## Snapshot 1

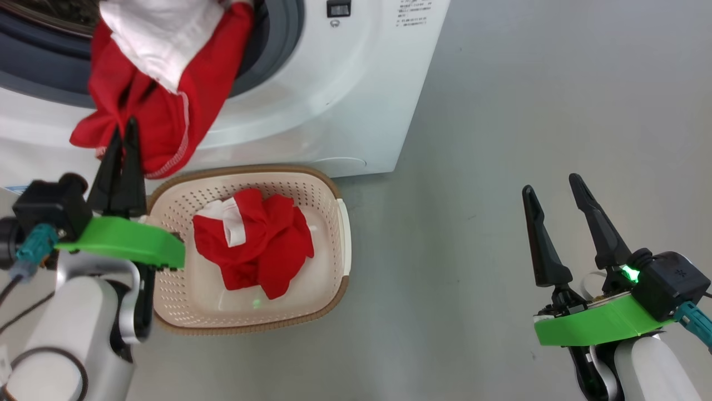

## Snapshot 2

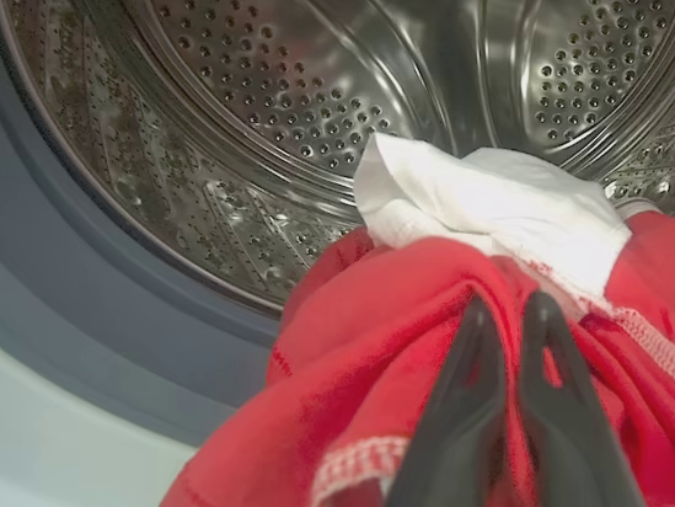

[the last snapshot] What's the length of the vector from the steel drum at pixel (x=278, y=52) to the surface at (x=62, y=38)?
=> 15.7 cm
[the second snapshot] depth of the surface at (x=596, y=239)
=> 16.0 cm
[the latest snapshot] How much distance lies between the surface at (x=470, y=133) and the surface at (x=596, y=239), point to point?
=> 42.0 cm
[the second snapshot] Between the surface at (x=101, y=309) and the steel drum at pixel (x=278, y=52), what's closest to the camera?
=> the surface at (x=101, y=309)
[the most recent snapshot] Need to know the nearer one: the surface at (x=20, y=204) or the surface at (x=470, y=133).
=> the surface at (x=20, y=204)
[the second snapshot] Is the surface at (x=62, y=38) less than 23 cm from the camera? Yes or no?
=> no
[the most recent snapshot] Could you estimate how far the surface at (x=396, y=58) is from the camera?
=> 53.5 cm
